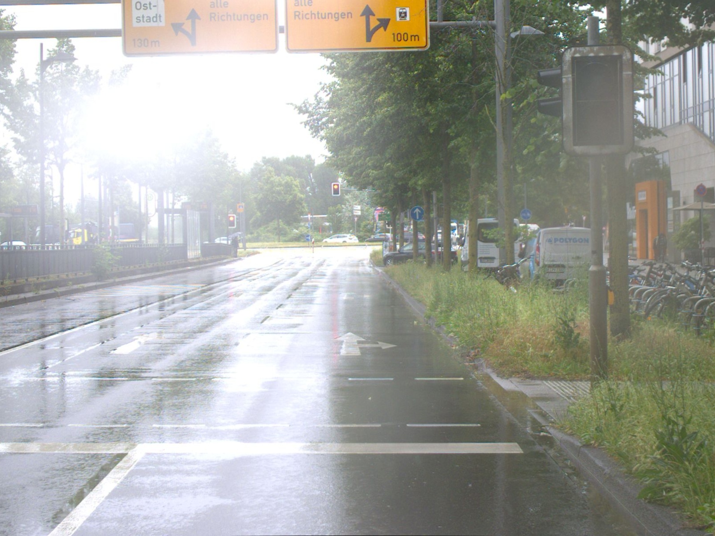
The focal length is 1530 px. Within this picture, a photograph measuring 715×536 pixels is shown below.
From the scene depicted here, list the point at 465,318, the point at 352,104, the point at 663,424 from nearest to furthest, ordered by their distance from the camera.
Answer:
1. the point at 663,424
2. the point at 465,318
3. the point at 352,104

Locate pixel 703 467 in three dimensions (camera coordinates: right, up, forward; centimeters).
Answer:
(179, -103, 794)

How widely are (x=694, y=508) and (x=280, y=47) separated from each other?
25.0 metres

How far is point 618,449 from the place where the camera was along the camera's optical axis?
983 cm

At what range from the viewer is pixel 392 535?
106 feet

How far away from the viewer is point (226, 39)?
31.8m

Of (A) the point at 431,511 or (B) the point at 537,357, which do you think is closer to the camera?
(B) the point at 537,357

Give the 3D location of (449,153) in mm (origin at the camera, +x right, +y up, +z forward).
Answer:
(2891, 3574, 48295)

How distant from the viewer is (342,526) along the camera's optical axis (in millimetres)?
32209

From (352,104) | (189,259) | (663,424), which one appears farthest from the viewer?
(189,259)

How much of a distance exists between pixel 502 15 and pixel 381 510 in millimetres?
10591

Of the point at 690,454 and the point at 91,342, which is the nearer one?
the point at 690,454

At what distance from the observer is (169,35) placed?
31773 millimetres

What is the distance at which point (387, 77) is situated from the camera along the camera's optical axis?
3804 cm

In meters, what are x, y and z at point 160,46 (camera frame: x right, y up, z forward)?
(-4.09, 4.57, 31.79)

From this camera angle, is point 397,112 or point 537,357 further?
point 397,112

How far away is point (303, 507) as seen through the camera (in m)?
32.2

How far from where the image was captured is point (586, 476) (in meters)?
9.57

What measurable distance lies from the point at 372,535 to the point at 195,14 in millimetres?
11437

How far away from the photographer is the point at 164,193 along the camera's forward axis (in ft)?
237

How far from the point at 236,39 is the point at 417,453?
22.1 meters

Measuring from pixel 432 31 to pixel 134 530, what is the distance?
39.8 feet

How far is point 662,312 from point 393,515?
41.9ft
